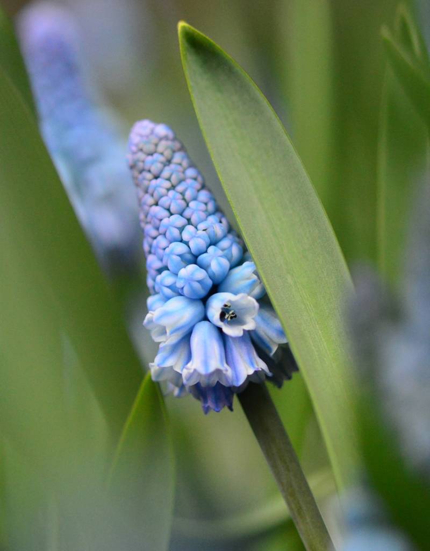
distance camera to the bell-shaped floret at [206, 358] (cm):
8.4
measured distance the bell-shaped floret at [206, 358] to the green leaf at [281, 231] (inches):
0.5
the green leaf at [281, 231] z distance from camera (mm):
84
